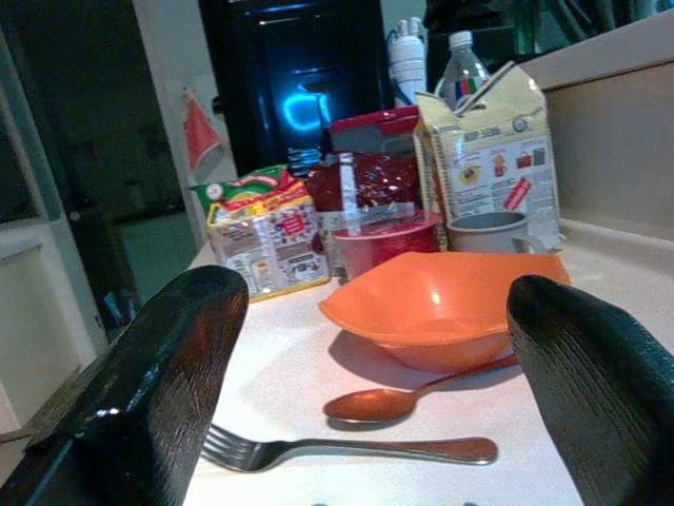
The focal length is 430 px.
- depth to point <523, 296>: 9.5 cm.
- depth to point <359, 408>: 28.7 cm.
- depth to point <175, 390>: 6.5 cm.
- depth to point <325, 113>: 68.8 cm.
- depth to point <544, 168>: 50.4 cm.
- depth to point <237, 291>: 9.3 cm.
